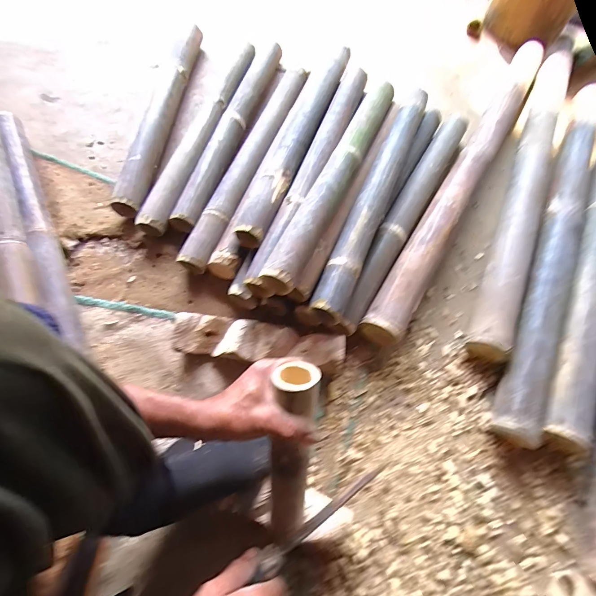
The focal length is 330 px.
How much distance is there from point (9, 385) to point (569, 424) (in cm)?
71.1

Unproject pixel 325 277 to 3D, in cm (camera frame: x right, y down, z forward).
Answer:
(4.8, -3.7, 57.2)

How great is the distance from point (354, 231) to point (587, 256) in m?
0.504

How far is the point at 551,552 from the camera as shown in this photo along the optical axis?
1.690ft

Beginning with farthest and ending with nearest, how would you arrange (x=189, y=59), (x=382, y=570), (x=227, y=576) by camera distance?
(x=189, y=59)
(x=382, y=570)
(x=227, y=576)

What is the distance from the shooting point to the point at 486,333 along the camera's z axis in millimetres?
592

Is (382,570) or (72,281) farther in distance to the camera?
(72,281)

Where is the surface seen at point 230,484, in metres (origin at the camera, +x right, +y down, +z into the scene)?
(-0.096, 0.265, 0.463)

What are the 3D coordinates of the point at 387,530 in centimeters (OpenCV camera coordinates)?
(14.2, 36.7, 51.6)

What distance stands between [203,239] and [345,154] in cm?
33.3

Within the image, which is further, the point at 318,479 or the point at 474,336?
the point at 474,336

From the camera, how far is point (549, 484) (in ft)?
1.817

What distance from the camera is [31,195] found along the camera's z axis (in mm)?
667

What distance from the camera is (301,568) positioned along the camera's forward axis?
1.582ft

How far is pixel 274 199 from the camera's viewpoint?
639 mm

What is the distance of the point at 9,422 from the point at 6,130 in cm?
87.9

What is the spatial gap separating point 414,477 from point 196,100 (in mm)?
1019

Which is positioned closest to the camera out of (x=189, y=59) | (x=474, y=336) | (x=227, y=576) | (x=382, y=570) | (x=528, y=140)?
(x=227, y=576)

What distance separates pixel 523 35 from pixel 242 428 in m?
1.435

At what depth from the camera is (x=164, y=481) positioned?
13.90 inches

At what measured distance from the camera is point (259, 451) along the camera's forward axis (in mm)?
488

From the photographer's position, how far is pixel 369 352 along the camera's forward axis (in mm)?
629

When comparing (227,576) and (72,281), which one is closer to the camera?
(227,576)
